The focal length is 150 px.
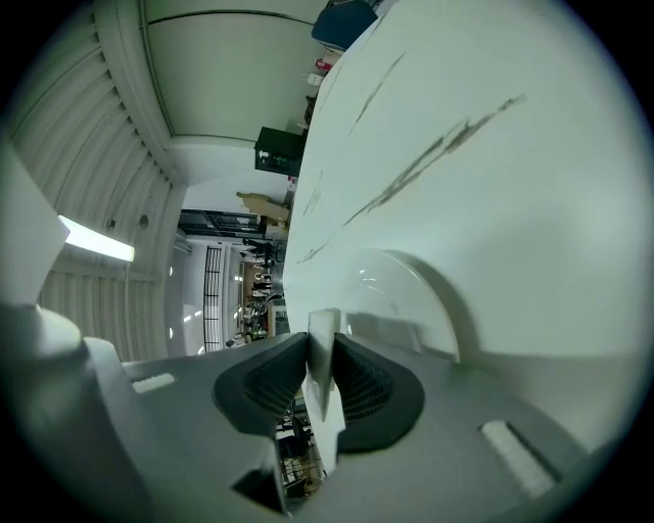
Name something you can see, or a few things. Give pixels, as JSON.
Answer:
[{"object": "plate", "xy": [396, 297]}]

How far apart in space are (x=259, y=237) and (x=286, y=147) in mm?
5489

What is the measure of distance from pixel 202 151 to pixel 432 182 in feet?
10.94

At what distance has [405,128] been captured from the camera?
0.297 ft

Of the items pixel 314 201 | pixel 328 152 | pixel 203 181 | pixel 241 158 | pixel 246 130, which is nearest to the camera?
pixel 328 152

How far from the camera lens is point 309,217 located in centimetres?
32.4

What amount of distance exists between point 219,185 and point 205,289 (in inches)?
245.56

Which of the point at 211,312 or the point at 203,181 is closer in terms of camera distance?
the point at 203,181

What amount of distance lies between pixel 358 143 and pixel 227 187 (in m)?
3.95

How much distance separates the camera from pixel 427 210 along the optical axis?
0.268ft

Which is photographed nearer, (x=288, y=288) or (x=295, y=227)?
(x=295, y=227)

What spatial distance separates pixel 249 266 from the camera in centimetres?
744.3

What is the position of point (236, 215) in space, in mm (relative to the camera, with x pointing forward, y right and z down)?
(5074, -3173, -1606)

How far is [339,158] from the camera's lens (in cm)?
19.6

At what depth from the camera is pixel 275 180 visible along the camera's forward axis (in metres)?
2.93

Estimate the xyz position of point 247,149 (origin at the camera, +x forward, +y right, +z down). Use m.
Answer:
(2.085, -1.255, -1.805)

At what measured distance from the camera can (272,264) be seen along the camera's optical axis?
639.3 centimetres

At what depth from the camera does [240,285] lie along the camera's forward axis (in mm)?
7194
